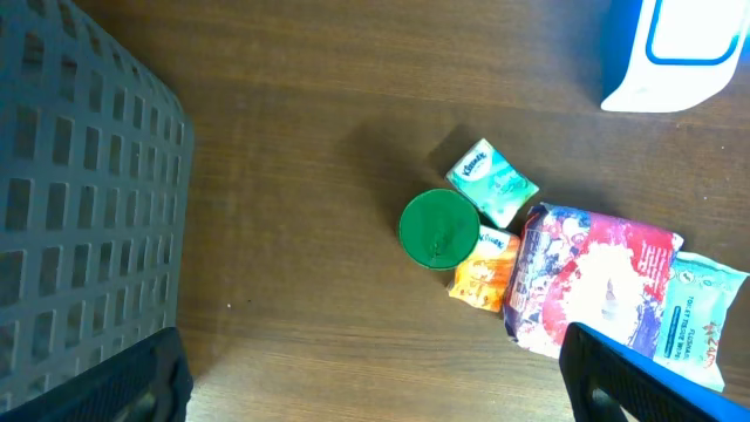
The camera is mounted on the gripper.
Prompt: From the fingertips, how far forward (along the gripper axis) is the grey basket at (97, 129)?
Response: Still 17.6 cm.

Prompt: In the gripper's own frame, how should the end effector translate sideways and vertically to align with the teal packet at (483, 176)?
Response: It's 10.1 cm right and 5.6 cm down in the gripper's frame.

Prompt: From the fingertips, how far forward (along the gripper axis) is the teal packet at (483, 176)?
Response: Still 26.8 cm.

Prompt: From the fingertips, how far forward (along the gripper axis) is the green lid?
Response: Still 20.2 cm.

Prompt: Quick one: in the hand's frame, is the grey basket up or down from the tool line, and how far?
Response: Shift 1.2 cm up to line up.

